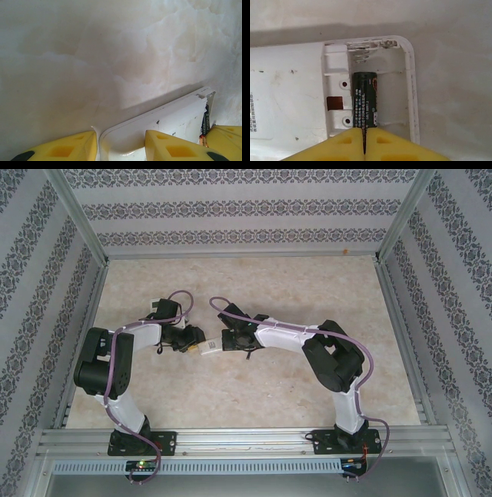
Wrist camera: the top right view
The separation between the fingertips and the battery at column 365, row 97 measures 17 millimetres.
